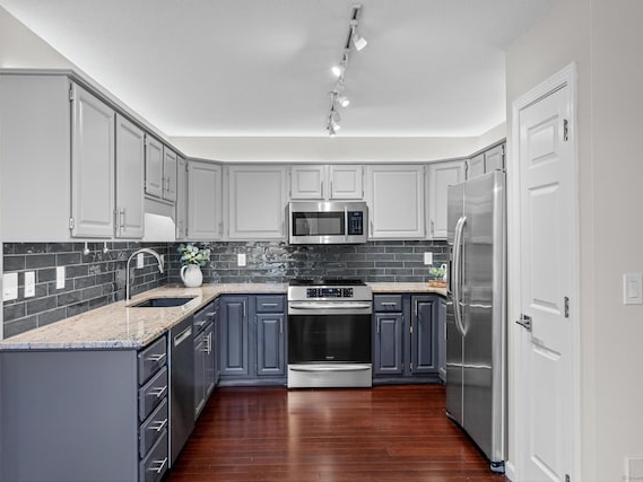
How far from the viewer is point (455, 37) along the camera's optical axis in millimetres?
2482

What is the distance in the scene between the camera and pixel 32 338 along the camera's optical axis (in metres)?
2.08

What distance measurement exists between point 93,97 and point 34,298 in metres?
1.12

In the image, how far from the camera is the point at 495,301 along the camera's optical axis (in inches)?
101

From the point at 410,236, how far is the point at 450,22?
2510 millimetres

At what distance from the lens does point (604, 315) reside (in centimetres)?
181

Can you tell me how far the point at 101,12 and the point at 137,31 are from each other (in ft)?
0.71

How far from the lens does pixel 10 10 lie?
2.12 metres

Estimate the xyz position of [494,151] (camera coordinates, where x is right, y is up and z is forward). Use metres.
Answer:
(1.45, 0.75, 3.61)

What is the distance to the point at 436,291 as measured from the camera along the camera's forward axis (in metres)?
4.08

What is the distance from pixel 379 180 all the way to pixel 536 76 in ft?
7.66

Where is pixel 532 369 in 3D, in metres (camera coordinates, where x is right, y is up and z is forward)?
(1.14, -0.70, 2.32)

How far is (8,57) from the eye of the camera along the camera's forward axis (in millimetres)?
2115

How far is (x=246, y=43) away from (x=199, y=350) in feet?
7.02

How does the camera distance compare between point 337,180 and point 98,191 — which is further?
point 337,180

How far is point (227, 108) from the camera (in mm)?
3788

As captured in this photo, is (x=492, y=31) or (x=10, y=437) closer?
(x=10, y=437)

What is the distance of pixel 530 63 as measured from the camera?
2.36 m

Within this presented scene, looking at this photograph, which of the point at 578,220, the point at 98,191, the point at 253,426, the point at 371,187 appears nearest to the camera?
the point at 578,220

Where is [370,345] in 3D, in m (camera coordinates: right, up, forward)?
(0.47, -1.01, 4.11)

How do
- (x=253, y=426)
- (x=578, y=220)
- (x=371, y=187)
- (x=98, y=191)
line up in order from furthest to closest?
(x=371, y=187) > (x=253, y=426) > (x=98, y=191) > (x=578, y=220)

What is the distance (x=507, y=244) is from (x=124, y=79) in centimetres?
283

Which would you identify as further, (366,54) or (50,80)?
(366,54)
